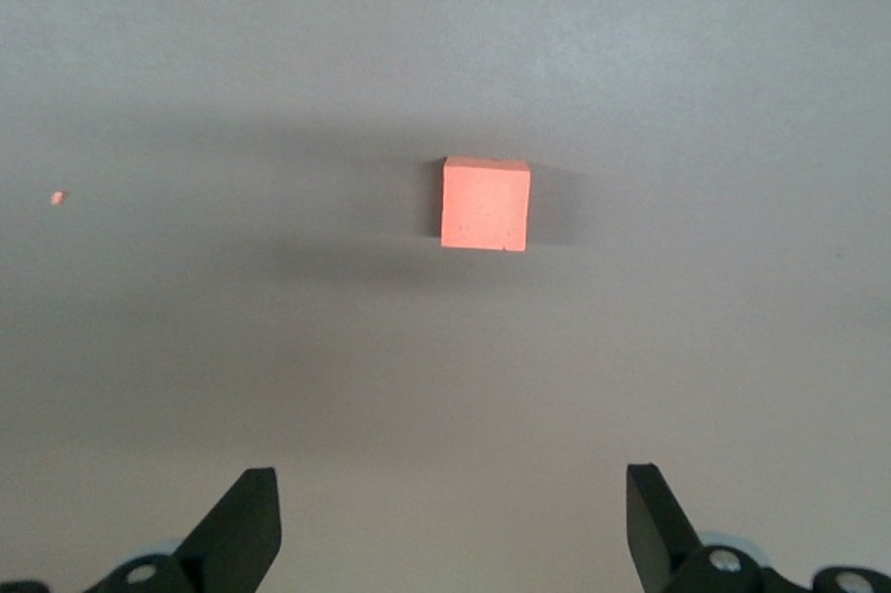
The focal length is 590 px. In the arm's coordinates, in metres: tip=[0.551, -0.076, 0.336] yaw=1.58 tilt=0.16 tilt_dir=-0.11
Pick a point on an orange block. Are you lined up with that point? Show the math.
Orange block: at (486, 193)
Where the gripper would land: (481, 239)
Gap right in the image ≈ 0.005 m
Gap up in the image ≈ 0.034 m
Image right, in the arm's axes = (cos(yaw), sin(yaw)) = (cos(1.58), sin(1.58)) = (-0.009, 1.000)
Image up, in the arm's axes = (-sin(yaw), cos(yaw)) = (-1.000, -0.009)
Move = gap right × image right + gap up × image up = 0.005 × (-0.009, 1.000) + 0.034 × (-1.000, -0.009) = (-0.034, 0.005) m
Goal = tip + move = (0.551, -0.076) + (-0.034, 0.005) = (0.517, -0.071) m
Length of the move = √((-0.034)² + 0.005²) = 0.034 m
Lined up (within 0.02 m)? 0.034 ≥ 0.02, so no
